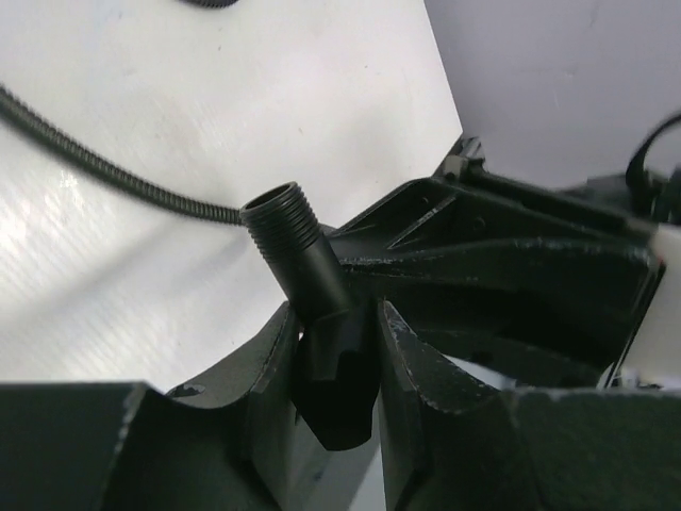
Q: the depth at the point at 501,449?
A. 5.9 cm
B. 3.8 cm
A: B.
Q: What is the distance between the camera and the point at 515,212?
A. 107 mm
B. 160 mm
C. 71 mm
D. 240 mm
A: B.
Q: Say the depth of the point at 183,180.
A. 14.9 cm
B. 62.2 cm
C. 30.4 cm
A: C.
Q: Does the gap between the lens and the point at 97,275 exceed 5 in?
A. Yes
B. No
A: A.
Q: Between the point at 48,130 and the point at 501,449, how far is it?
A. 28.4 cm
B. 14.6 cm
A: A.
